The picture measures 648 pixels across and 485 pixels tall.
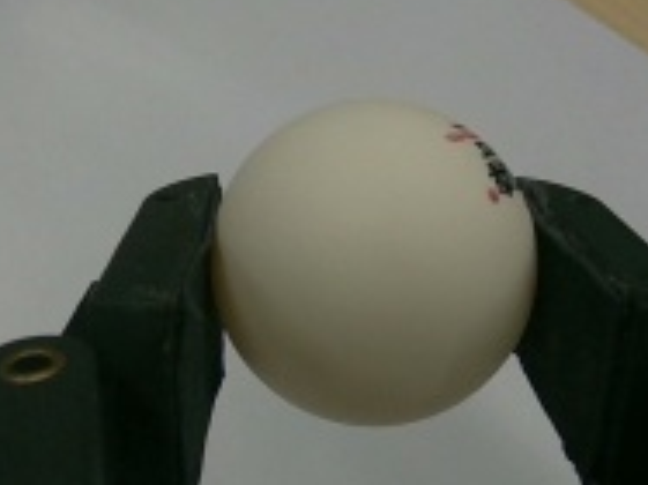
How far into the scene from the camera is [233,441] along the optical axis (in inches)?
8.16

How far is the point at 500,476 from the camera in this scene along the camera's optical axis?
0.214 meters

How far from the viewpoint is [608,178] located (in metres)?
0.290

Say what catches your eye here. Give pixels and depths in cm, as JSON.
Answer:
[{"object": "white ping-pong ball", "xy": [369, 261], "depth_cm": 7.8}]

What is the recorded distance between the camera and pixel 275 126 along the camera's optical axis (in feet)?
0.917

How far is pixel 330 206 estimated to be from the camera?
0.080 m

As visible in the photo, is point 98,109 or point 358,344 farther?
point 98,109

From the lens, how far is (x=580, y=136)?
302mm

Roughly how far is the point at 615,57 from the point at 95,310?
0.319m

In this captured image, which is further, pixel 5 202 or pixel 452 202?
pixel 5 202

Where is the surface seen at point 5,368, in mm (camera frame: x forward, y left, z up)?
(68, 29, -11)

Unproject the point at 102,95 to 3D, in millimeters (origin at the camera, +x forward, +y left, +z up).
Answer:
(273, 82, 55)

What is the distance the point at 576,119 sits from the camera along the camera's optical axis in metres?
0.307

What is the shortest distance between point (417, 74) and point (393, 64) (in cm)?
1.1

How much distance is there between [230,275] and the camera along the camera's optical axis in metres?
0.085

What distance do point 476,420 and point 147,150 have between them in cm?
14.0

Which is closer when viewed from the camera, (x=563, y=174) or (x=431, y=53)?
(x=563, y=174)

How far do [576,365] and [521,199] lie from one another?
0.020m
